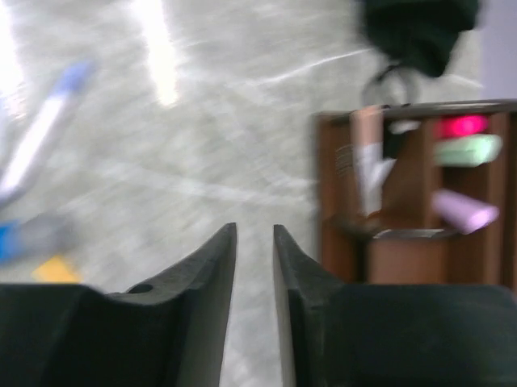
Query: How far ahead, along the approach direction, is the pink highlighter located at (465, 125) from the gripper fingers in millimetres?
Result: 117 millimeters.
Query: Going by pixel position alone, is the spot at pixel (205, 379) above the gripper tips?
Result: No.
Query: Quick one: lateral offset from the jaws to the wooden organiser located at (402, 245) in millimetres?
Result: 126 millimeters to the right.
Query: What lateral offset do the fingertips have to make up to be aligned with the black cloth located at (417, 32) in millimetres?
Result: 169 millimeters to the right.
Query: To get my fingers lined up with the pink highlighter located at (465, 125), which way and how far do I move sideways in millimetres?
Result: 161 millimeters to the right.
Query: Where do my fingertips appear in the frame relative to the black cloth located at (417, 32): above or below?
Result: Below.
